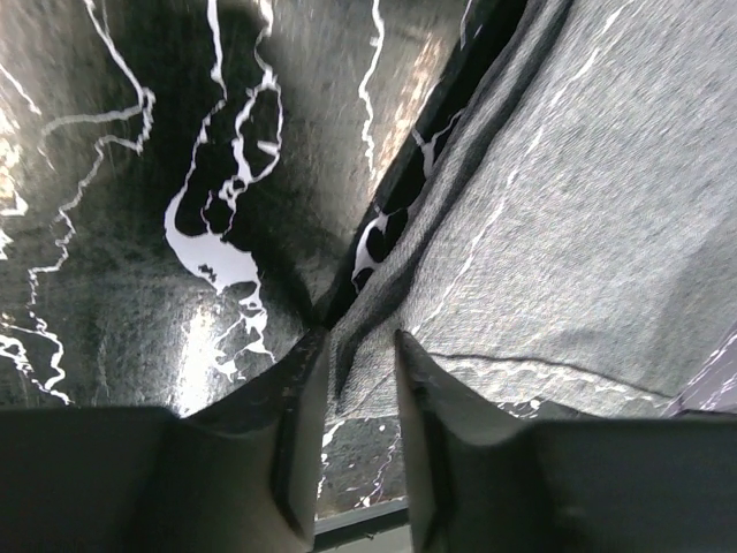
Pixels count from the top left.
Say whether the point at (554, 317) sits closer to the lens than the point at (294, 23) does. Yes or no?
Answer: no
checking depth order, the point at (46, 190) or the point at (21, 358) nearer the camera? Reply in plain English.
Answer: the point at (46, 190)
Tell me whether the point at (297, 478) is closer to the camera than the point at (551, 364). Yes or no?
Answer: yes
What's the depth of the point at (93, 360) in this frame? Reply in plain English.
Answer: About 0.125 meters.
